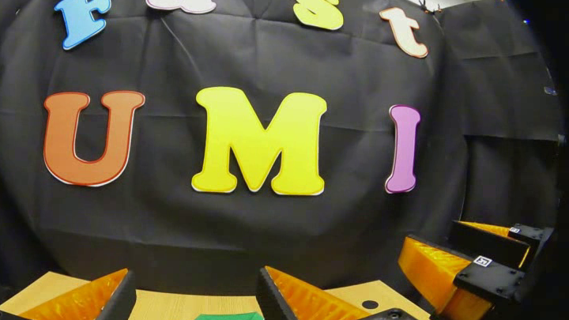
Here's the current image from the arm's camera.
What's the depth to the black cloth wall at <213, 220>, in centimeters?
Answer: Approx. 57.4 cm
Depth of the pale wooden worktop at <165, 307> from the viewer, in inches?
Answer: Approx. 18.2 in
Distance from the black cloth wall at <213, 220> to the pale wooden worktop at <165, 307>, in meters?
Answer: Approx. 0.283 m
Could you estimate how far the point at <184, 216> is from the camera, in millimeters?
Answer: Approx. 556 mm
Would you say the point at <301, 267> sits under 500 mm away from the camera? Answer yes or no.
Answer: No
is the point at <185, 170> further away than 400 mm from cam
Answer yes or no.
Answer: Yes
